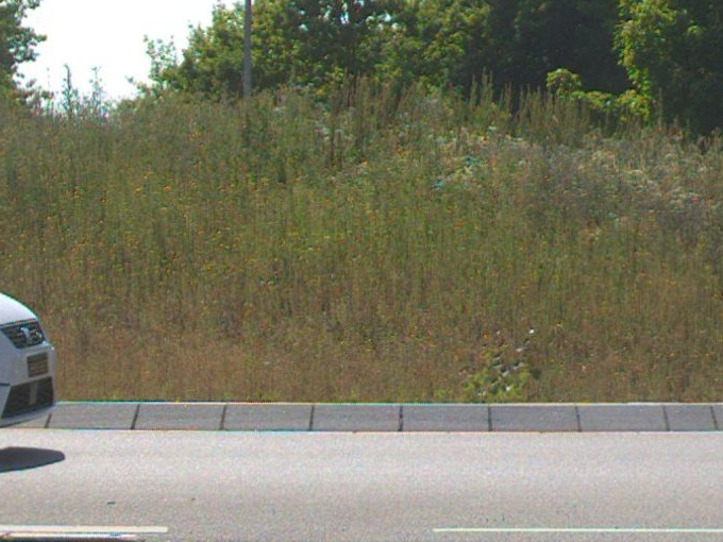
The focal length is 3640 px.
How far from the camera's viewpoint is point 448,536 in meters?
14.7

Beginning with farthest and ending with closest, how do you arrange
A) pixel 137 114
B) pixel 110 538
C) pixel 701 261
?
1. pixel 137 114
2. pixel 701 261
3. pixel 110 538

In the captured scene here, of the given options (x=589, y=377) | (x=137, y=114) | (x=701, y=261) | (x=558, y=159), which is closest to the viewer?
(x=589, y=377)

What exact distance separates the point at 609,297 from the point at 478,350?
64.7 inches

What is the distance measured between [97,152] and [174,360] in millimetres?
6409

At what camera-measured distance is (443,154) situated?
104ft

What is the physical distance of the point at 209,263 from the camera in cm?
2948

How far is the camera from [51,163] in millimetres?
32203

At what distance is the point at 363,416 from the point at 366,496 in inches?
177

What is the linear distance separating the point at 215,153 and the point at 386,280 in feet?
19.0

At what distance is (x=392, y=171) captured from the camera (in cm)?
3206

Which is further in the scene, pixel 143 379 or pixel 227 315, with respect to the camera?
pixel 227 315

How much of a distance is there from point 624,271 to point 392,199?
2395 mm

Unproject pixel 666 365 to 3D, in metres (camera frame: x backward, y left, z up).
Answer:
(-26.27, -2.20, -0.67)

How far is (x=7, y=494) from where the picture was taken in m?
16.6

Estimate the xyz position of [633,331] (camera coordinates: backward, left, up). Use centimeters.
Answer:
(-2680, -200, -44)

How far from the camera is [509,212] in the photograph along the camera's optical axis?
96.0 ft

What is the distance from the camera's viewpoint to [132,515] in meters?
15.5

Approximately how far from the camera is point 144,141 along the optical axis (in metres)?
33.6

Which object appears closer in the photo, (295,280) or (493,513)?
(493,513)

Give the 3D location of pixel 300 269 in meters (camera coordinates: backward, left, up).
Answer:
(-28.91, 0.48, 0.02)

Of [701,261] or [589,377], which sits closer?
[589,377]

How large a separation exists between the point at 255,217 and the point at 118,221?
1.29m
